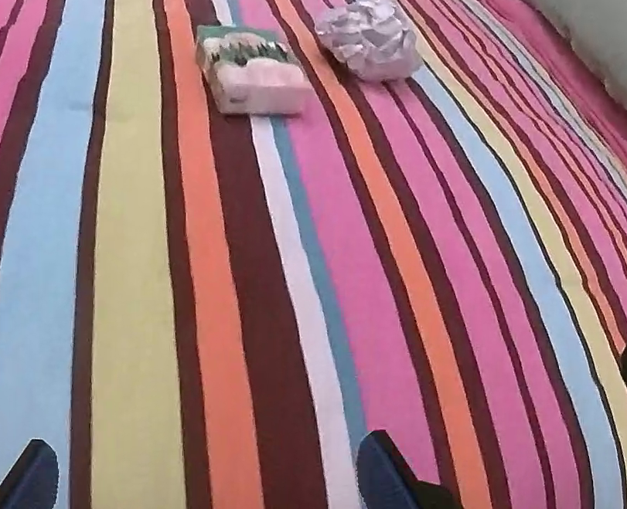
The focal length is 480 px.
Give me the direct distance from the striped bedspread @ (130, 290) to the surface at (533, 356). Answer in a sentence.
The distance separating the striped bedspread @ (130, 290) and the surface at (533, 356) is roughly 203 millimetres.
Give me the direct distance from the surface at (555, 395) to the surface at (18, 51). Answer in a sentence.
The distance separating the surface at (555, 395) and the surface at (18, 51) is roughly 374 millimetres.
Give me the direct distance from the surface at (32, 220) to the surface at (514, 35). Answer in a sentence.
The distance separating the surface at (32, 220) and the surface at (514, 35) is roughly 771 millimetres.
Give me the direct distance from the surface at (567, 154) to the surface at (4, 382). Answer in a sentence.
The distance separating the surface at (567, 154) and the surface at (4, 382) is roughly 499 millimetres.
